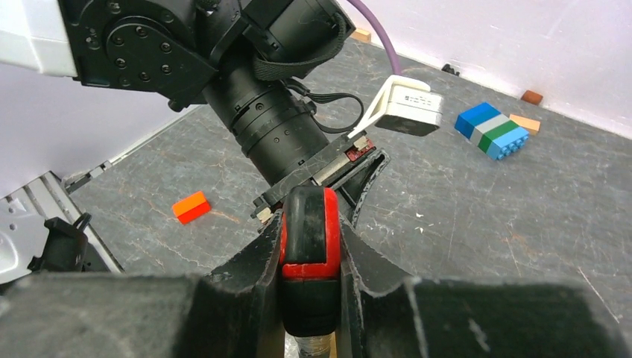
Which of the two, pixel (191,124) or pixel (615,318), is further from the camera?

pixel (191,124)

Depth to pixel (120,22), please. Measure in cm. Number only.

16.7

Please tell me the depth of pixel (439,121) as seen from the camera. Measure in cm. Number only.

23.0

dist pixel (191,124) to pixel (352,158)? Measure in cm. Number only.

53.5

So is pixel (352,158) further from the camera than 10 cm, would you say? Reply YES or NO.

YES

Where along the depth axis is pixel (96,242), counting from the camera? Measure in cm. Number only.

50.8

